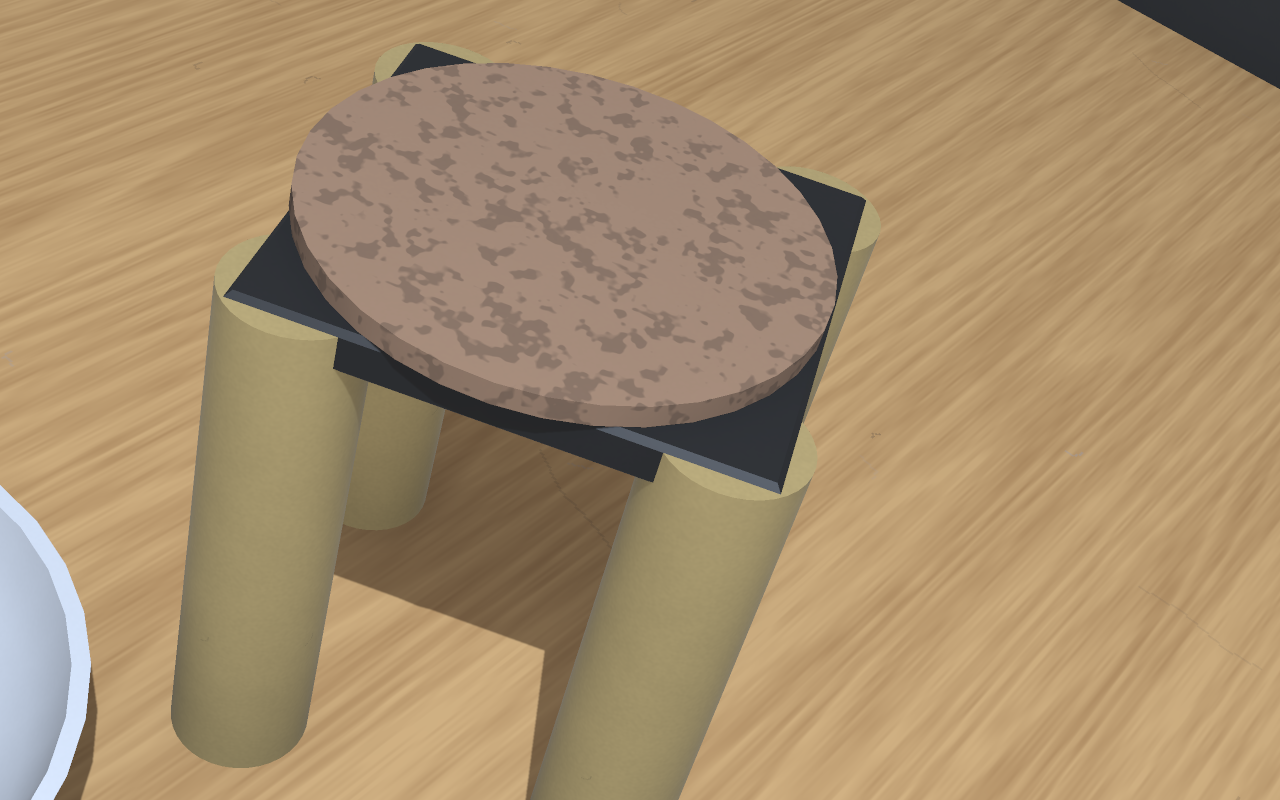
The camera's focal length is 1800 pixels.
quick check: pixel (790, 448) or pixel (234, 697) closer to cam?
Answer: pixel (790, 448)
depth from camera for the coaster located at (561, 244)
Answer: about 27.6 cm
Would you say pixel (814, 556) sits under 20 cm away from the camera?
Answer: nope
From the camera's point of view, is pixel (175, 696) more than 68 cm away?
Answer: nope
